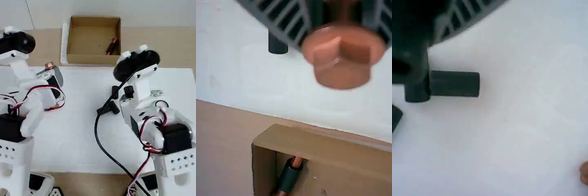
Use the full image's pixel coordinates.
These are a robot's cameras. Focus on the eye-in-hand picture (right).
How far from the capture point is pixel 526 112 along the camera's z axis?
0.835 feet

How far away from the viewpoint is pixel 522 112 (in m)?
0.254

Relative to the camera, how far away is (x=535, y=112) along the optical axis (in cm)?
25.5

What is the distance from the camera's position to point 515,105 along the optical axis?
0.254 m
